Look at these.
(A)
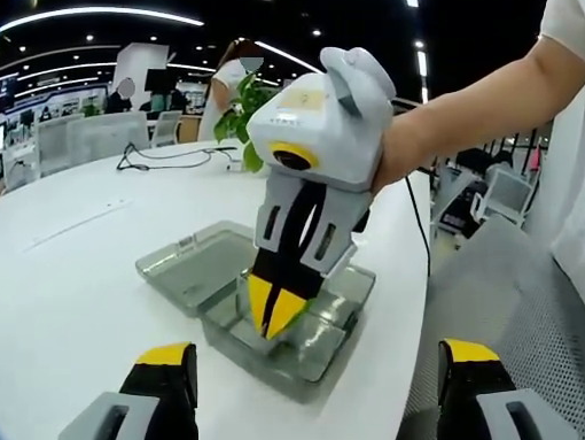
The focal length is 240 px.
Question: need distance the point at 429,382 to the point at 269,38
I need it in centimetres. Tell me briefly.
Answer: They're about 560.4cm apart.

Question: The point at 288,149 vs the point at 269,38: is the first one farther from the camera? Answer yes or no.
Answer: No

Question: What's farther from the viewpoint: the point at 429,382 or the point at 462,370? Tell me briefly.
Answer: The point at 429,382.

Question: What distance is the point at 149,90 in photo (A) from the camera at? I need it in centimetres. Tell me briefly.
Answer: Somewhere near 283.7cm.

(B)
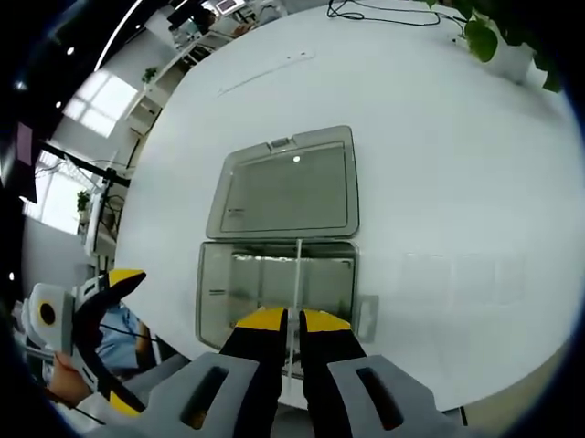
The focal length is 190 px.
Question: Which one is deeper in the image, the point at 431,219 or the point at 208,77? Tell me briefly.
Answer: I think the point at 208,77.

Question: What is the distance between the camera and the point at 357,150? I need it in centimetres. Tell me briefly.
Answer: 19.8cm from the camera.

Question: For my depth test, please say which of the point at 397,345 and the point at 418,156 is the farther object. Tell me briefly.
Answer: Probably the point at 418,156.

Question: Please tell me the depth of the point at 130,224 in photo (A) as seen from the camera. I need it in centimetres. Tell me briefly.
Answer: Looks like 36.5cm.

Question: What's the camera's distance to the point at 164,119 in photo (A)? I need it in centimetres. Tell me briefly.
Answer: Roughly 234.9cm.

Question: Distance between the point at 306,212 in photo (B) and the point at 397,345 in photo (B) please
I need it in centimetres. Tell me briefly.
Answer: Roughly 15.5cm.

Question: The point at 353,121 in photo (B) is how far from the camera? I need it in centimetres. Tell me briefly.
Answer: I'd estimate 20.8cm.

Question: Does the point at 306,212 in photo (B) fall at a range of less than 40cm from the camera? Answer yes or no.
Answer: Yes

